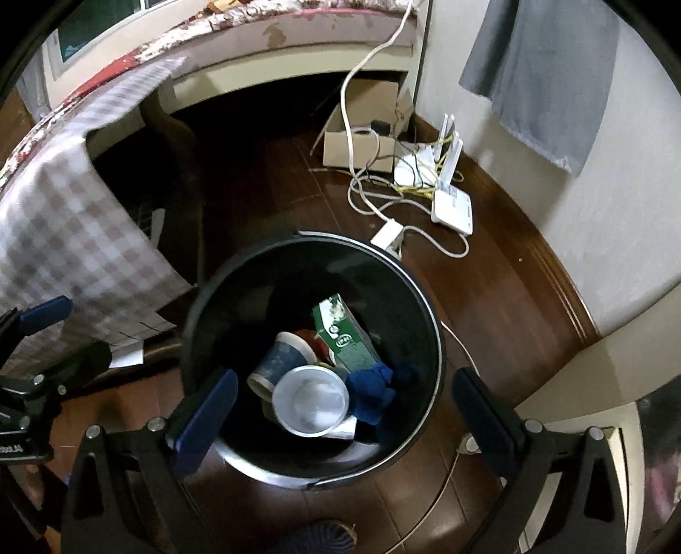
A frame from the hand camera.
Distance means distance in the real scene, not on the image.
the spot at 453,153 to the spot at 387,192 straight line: 0.208 meters
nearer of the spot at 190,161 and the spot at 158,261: the spot at 158,261
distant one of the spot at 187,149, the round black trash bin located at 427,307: the spot at 187,149
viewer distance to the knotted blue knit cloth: 0.290 meters
